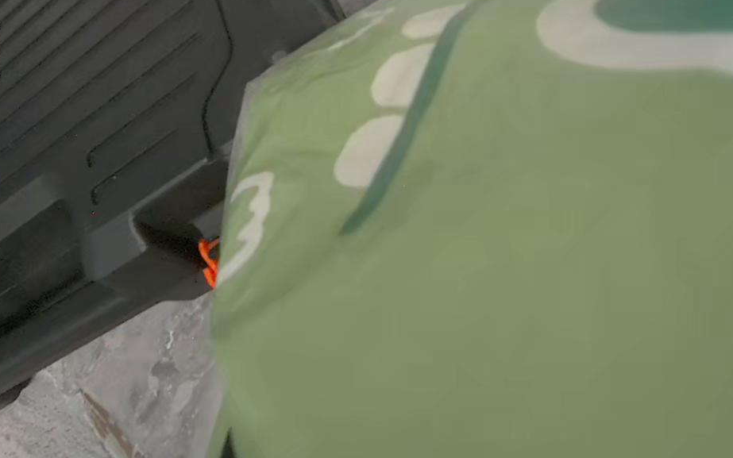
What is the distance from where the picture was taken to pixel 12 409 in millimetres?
290

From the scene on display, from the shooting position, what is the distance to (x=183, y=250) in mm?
207

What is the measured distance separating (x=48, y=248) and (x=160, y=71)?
0.103 metres

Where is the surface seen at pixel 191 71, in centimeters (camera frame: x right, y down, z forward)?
(-6.8, -5.7, 19.2)

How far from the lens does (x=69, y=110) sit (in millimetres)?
215

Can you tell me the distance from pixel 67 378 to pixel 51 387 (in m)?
0.013

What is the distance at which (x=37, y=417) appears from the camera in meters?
0.281

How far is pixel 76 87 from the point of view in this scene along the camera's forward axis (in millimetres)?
216

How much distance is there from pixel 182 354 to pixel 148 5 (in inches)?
6.11

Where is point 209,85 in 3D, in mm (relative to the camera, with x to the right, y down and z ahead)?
(-59, -50, 187)

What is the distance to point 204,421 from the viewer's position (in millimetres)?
245

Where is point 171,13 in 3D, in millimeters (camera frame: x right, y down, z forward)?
(-81, -84, 203)

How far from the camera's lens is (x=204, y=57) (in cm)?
19.1

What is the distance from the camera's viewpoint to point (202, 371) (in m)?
0.251

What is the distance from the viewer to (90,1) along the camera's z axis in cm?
22.7

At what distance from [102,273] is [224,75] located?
0.282 feet
